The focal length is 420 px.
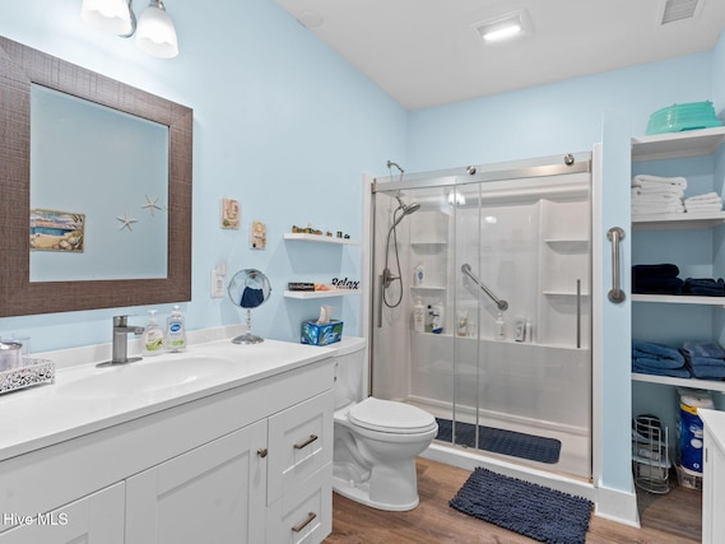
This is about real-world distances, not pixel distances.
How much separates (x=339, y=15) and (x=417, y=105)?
1330 millimetres

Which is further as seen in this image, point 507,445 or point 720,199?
point 507,445

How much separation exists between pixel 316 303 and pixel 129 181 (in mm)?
1233

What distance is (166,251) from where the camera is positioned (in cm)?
166

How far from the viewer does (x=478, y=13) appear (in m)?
2.23

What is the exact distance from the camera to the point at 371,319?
9.95 feet

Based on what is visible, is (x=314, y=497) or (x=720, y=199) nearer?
(x=314, y=497)

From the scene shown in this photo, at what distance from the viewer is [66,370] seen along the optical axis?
51.6 inches

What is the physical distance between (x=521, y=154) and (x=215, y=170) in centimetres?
228

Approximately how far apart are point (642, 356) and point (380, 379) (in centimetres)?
164

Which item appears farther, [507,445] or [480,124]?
[480,124]

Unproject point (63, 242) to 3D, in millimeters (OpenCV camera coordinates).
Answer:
(-970, -95, 1357)

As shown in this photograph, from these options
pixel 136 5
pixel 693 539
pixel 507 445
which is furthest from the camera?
pixel 507 445

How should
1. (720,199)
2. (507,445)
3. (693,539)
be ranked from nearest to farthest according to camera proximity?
(693,539) < (720,199) < (507,445)

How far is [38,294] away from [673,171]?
10.8 feet

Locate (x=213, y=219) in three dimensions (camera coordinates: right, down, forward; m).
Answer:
(-0.65, -0.23, 1.84)

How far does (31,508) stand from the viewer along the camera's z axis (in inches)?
31.7

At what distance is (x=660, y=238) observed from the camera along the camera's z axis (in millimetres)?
2657

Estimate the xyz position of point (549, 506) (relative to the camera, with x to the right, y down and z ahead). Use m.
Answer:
(0.93, 1.17, 2.11)

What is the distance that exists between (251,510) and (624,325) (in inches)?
74.4

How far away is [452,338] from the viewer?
2864 millimetres

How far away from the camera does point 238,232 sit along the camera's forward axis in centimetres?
196

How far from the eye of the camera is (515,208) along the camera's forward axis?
8.68 ft
